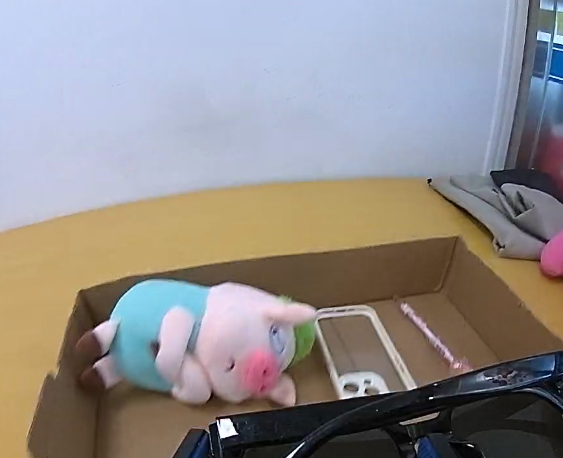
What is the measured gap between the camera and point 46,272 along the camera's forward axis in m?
0.574

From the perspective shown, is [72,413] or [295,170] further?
[295,170]

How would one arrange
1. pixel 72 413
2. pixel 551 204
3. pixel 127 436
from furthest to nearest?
1. pixel 551 204
2. pixel 127 436
3. pixel 72 413

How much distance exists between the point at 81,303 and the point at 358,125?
690mm

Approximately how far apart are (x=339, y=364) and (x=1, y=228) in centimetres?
80.5

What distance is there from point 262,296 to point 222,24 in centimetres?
60.0

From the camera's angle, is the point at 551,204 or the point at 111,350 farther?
the point at 551,204

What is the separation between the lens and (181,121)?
0.771 metres

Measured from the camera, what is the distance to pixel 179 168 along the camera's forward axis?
813 millimetres

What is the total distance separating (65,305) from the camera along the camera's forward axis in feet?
1.607

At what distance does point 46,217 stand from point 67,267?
271 mm

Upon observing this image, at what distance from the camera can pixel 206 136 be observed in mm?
799

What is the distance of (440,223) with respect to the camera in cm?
70.7

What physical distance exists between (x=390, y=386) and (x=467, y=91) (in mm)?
806

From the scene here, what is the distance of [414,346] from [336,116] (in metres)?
0.579

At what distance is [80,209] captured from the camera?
0.788 m

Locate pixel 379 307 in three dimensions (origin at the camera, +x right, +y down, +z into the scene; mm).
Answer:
(118, 92, 460)

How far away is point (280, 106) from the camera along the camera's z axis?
806mm

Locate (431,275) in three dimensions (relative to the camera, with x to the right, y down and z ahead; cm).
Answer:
(18.9, 5.3, 47.7)

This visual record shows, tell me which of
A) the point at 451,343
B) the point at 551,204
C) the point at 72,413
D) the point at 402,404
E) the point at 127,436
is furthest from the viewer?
the point at 551,204

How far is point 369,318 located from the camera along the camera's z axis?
0.435m

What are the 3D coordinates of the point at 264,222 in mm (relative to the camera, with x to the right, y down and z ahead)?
(-29, -12, 696)

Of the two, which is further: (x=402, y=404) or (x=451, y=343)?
(x=451, y=343)
